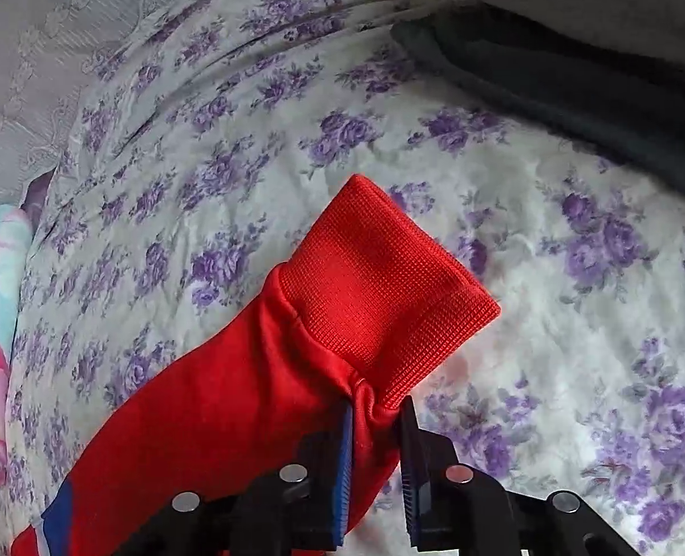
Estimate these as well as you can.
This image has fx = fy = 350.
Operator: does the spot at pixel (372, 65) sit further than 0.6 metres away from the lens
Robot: nope
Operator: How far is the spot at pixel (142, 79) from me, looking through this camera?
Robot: Maybe 0.302 metres.
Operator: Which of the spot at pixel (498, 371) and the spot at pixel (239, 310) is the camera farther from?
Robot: That's the spot at pixel (239, 310).
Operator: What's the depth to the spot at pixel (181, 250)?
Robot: Approximately 0.217 metres.
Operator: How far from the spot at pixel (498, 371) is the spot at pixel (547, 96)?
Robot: It comes to 0.146 metres.
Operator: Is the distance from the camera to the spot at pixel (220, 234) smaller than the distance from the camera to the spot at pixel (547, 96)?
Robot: nope
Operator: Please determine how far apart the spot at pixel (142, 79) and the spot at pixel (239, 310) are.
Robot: approx 0.326 metres
